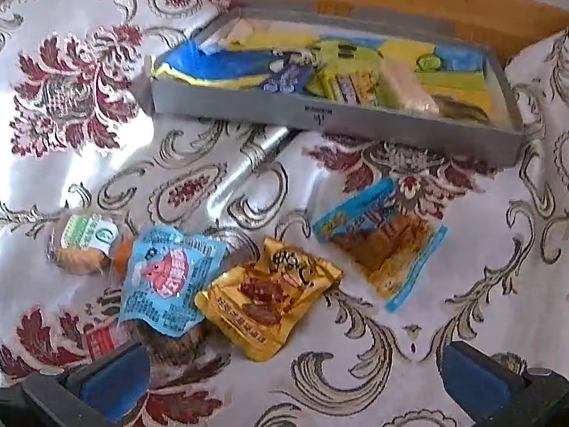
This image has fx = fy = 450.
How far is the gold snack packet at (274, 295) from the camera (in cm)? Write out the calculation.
True span: about 5.4 cm
Edge pixels: (242, 265), (300, 319)
Apparent span = sqrt((300 - 242)^2 + (319 - 265)^2) = 79 px
Depth = focal length * true span / apparent span = 450 * 5.4 / 79 = 30.8 cm
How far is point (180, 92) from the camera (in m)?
0.406
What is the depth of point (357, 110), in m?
0.374
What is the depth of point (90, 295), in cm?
31.6
